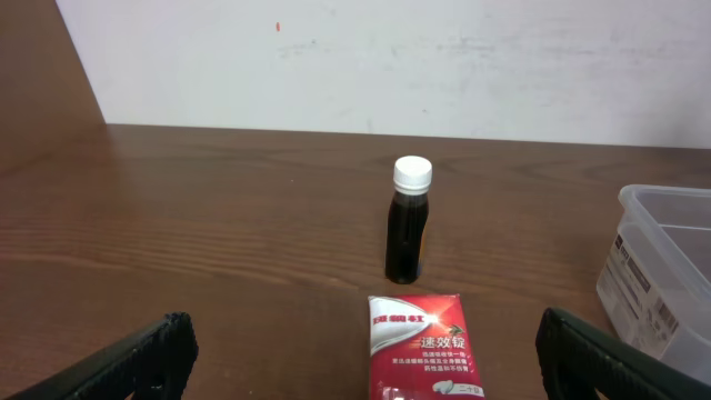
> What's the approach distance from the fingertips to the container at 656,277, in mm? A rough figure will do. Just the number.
109
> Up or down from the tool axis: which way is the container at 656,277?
down
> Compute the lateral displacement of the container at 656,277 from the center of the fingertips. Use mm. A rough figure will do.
186 right
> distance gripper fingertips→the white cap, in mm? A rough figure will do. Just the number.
199
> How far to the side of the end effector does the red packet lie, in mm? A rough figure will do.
41 right
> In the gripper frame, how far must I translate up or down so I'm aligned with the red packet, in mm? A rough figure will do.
118 down
